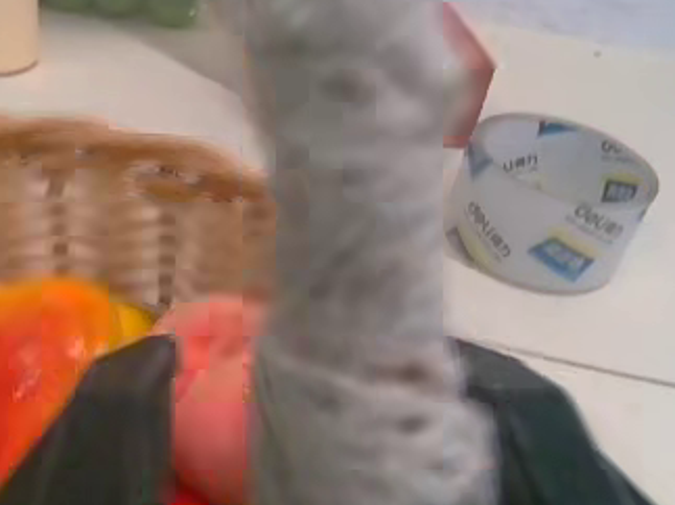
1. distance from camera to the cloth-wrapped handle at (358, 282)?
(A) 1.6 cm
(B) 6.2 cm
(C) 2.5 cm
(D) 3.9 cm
B
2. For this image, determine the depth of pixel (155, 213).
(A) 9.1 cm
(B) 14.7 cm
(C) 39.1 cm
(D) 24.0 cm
D
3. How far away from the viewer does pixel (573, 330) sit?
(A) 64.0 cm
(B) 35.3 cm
B
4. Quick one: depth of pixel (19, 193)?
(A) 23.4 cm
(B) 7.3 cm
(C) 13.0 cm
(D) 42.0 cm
A
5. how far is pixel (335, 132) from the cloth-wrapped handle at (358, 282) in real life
1.2 cm
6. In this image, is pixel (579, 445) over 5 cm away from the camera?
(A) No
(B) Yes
B
